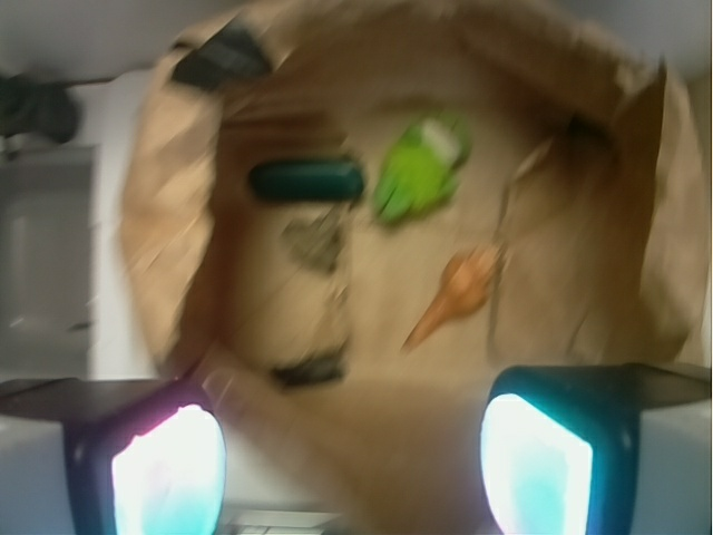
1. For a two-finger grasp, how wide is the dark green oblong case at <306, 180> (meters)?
Around 0.025 meters, I'd say.
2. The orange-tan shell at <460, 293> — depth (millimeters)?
Looks like 222 millimeters.
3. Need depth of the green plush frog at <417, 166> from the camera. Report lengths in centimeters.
21.4 centimeters.
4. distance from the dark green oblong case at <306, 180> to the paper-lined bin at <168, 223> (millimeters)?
105 millimeters or so.
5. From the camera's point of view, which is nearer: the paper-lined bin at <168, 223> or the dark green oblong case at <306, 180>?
The paper-lined bin, by the look of it.
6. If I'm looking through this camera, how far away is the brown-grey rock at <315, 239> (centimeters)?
About 21.5 centimeters.
